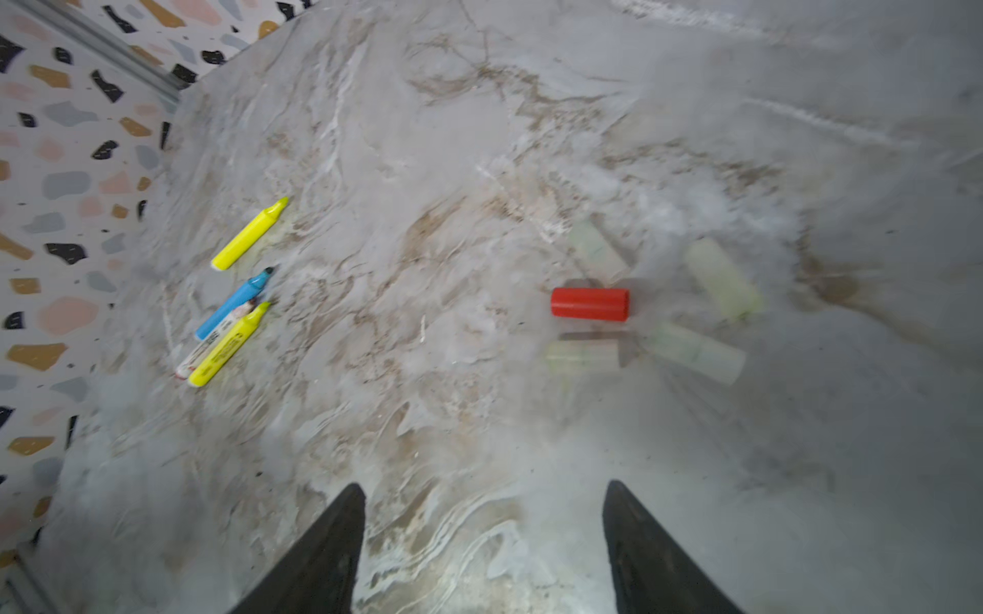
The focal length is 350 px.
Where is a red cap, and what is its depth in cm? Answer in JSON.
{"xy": [592, 303], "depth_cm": 17.7}
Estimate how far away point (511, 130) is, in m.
0.24
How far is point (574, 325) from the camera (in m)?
0.19
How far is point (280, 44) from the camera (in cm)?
46.7
